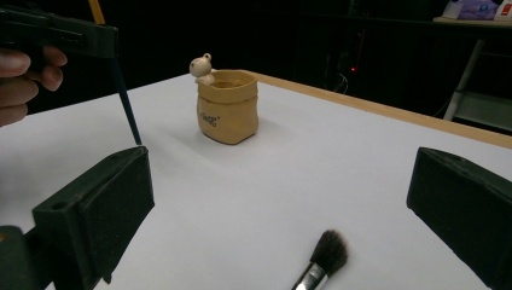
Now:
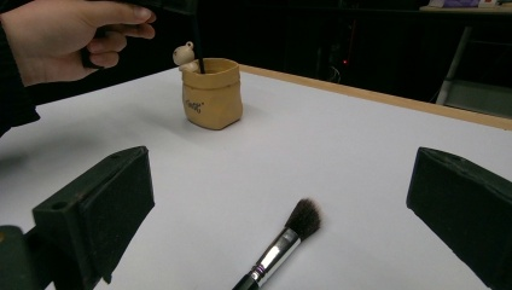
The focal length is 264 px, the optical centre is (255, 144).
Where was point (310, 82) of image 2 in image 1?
[324, 94]
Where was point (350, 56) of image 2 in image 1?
[359, 63]
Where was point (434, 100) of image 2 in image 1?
[442, 112]
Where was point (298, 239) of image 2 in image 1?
[325, 276]
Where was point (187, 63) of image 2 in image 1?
[204, 75]
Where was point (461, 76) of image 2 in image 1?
[472, 88]
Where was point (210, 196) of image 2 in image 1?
[228, 220]
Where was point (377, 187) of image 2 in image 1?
[403, 217]
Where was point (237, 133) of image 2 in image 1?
[252, 149]
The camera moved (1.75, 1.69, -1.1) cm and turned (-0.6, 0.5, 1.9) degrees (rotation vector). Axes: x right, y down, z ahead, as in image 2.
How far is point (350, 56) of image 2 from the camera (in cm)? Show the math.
In image 1: (359, 63)
Lens distortion: small
With the camera's turn undone = (359, 63) rotated by (0.6, -0.5, -1.9) degrees = (354, 57)
Shift in x = 354 − 350 = 4 px, too small to triangulate
Estimated depth ≈ 192.0 cm
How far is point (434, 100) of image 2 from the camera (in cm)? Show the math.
In image 1: (442, 112)
Lens distortion: small
With the camera's turn undone = (442, 112) rotated by (0.6, -0.5, -1.9) degrees = (438, 103)
Shift in x = 438 − 434 = 4 px, too small to triangulate
Estimated depth ≈ 153.1 cm
